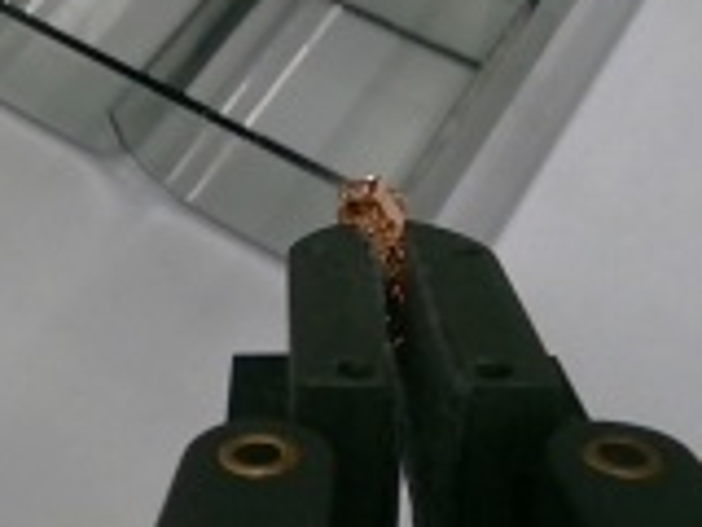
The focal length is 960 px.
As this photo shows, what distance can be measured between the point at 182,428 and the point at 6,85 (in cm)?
8.1

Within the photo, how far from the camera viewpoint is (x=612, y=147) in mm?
200

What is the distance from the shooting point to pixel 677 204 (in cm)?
19.5

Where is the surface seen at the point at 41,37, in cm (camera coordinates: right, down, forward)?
(-5.3, -3.9, 15.9)

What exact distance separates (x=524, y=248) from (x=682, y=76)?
55mm

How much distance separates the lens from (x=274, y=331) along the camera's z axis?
183mm

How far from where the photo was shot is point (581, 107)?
204mm

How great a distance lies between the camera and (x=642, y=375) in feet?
0.588

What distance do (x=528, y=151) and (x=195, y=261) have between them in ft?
0.237

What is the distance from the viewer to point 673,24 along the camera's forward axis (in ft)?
0.701

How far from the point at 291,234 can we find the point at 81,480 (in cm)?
6.0

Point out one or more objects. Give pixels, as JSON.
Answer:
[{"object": "thin copper-coloured chain", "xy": [388, 248]}]

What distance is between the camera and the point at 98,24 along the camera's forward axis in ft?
0.698

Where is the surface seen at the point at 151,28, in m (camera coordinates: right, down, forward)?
(-0.045, -0.053, 0.212)

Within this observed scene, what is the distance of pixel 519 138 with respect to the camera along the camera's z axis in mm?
201
